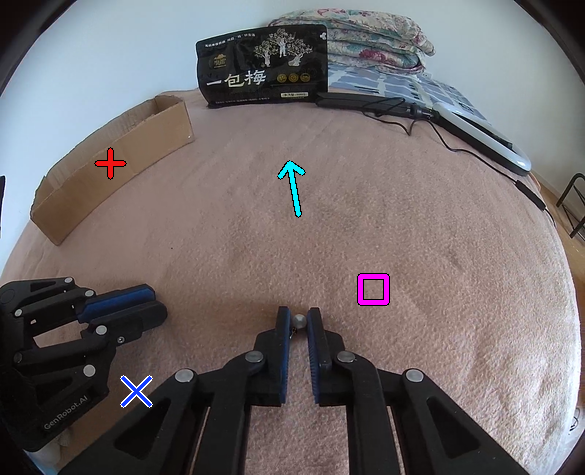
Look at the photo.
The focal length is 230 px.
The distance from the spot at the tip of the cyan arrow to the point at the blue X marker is 23.3 cm.
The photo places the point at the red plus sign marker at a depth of 18.3 cm.
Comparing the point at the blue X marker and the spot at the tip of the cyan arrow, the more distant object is the spot at the tip of the cyan arrow.
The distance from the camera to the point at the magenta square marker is 13.2 cm.
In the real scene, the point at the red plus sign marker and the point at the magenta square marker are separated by 30.0 cm, point to point.
